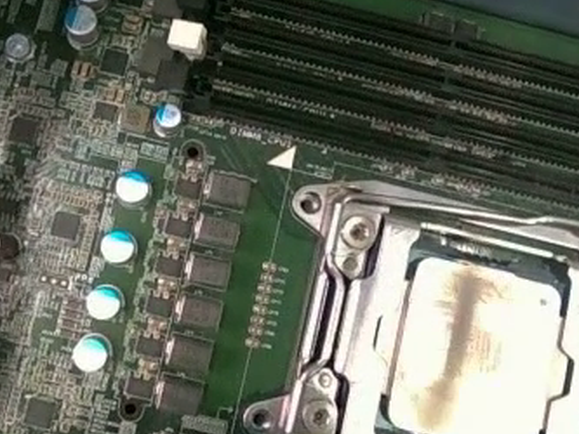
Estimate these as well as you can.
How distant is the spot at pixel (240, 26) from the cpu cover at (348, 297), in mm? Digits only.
74
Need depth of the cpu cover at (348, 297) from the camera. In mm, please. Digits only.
174
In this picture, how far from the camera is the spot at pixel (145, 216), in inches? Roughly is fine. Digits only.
7
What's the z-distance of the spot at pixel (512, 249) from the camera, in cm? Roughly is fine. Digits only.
18
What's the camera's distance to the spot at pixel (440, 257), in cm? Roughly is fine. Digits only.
18
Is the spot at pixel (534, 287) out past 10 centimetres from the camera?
yes
